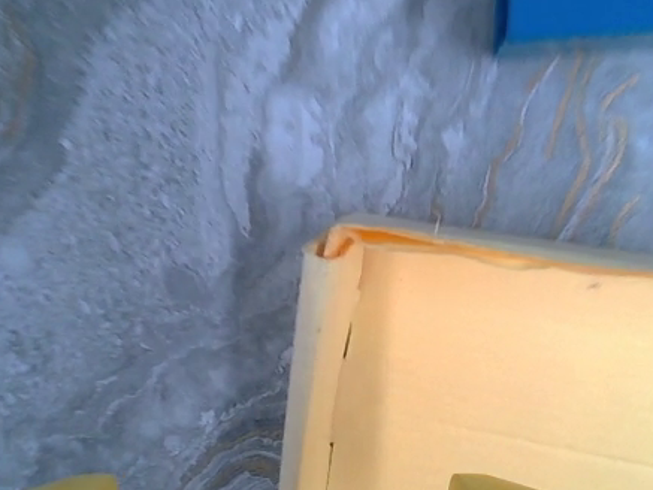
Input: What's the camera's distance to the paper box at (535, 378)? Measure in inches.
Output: 5.7 inches
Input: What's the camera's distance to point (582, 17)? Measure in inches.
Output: 4.0 inches
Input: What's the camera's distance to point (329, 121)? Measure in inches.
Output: 5.7 inches
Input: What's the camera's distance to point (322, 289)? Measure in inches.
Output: 4.2 inches
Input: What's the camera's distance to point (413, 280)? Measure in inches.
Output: 5.8 inches
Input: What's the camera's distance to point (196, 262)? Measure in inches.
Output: 6.2 inches
